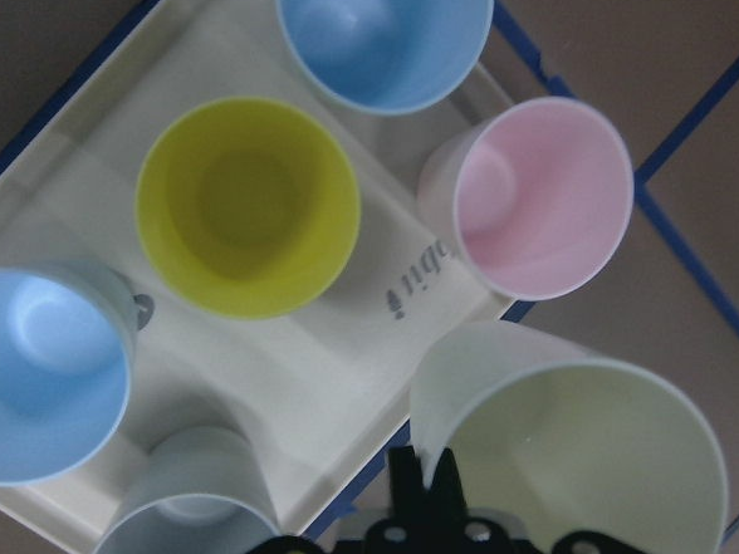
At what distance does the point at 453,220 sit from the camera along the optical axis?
218 mm

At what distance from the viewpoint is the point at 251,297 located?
0.734 feet

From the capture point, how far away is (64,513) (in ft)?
0.946

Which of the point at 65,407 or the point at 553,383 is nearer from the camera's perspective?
the point at 553,383

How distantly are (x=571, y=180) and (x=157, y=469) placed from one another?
0.219 m

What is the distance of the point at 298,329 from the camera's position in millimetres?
296

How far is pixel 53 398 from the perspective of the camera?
0.250 m

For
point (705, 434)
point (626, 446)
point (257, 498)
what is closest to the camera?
point (705, 434)

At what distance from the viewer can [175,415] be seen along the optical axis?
29.3 centimetres

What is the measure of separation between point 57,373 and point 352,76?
0.645ft

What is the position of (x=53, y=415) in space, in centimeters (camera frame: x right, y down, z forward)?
(-12.7, 5.6, 23.6)

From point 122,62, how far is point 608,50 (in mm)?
245

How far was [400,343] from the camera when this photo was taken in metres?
0.309

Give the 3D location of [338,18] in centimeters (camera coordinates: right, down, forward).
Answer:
(-1.4, -12.0, 27.0)

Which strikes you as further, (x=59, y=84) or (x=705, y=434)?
(x=59, y=84)

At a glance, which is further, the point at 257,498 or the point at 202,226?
the point at 202,226

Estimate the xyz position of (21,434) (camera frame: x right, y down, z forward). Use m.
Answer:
(-0.130, 0.059, 0.218)

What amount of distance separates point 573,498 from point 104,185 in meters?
0.233

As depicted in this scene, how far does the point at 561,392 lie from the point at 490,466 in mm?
38

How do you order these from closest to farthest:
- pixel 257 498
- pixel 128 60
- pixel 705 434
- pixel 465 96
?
pixel 705 434 → pixel 257 498 → pixel 128 60 → pixel 465 96

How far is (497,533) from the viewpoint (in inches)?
4.44

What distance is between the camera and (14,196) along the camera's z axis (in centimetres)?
25.9

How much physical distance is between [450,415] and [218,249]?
160 mm
